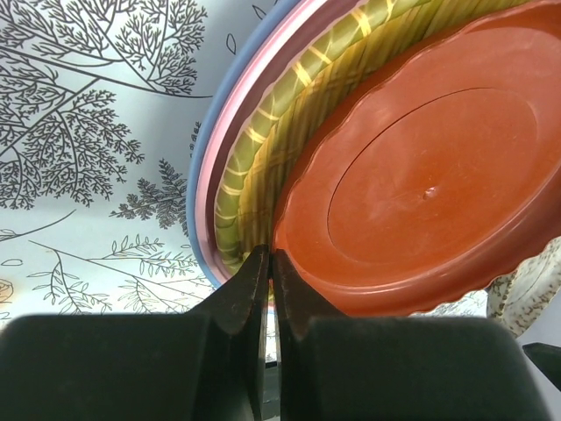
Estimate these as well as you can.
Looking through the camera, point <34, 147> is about 11.5 cm away.
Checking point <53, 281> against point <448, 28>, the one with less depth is point <448, 28>.
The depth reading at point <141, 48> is 10.9 cm.
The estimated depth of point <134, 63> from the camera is 11.1 cm.
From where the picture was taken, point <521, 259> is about 19.5 cm away.
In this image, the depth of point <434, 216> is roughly 18.0 cm.
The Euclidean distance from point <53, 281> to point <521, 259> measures 24.5 cm.
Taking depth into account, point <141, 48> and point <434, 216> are 15.5 cm apart.
